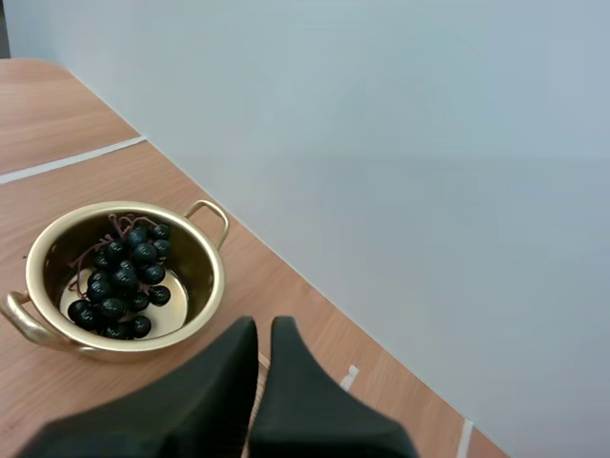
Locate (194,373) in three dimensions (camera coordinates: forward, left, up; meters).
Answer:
(0.076, 0.023, -0.029)

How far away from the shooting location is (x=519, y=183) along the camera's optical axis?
0.332 meters

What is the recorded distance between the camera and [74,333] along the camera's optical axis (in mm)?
274

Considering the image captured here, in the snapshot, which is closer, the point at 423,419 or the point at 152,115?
the point at 423,419

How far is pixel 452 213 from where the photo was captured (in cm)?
37.5

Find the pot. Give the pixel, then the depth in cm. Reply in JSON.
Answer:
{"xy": [206, 272], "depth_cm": 37.8}

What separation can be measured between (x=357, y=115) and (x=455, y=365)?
0.322 meters

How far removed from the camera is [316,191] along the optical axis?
0.446 metres

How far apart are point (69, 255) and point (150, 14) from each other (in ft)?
1.024

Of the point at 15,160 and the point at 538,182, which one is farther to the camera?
the point at 15,160

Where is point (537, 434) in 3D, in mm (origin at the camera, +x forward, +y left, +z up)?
(440, -274, -243)

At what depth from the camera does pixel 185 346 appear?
38.4cm

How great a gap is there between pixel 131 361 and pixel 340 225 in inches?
10.41

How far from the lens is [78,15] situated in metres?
0.516

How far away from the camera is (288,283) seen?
1.652 feet

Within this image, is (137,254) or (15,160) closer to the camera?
(137,254)

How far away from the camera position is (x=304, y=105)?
0.404 m

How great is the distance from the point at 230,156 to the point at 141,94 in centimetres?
16.7
